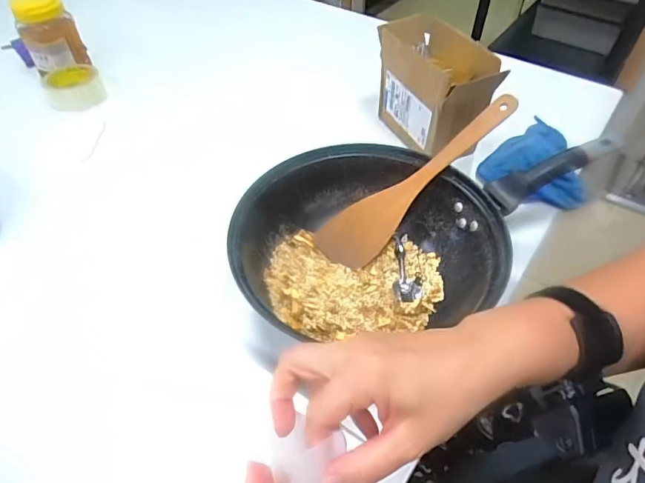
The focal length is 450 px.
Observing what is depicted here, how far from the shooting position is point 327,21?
130.1cm

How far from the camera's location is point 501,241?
0.53m

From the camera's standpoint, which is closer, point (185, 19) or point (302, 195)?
point (302, 195)

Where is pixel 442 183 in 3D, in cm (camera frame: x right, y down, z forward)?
(16.4, -8.0, 62.5)

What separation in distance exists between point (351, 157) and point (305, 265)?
174 mm

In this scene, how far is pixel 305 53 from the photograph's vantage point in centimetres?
148.2

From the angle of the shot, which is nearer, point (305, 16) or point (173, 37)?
point (305, 16)

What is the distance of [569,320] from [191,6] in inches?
58.69

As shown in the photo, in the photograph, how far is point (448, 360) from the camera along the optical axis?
254 millimetres

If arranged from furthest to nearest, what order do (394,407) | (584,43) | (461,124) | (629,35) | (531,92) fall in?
(584,43), (629,35), (531,92), (461,124), (394,407)

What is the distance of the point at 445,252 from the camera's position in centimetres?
61.6

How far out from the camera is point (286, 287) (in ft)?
1.83

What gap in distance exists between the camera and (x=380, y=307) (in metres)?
0.57

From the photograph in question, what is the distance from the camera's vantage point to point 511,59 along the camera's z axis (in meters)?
0.96

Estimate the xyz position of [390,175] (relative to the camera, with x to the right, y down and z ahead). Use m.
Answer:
(0.099, -0.096, 0.665)

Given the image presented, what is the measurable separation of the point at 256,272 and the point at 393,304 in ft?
0.58

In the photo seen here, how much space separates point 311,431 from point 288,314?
0.889 ft

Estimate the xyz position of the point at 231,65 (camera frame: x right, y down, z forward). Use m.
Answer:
(-0.323, -0.627, 1.619)

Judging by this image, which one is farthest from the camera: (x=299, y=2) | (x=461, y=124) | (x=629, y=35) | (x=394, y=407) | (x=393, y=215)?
(x=629, y=35)

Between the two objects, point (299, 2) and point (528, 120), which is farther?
point (299, 2)

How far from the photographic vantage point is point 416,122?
29.04 inches

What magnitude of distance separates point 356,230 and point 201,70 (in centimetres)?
129.2

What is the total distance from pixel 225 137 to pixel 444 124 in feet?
4.54
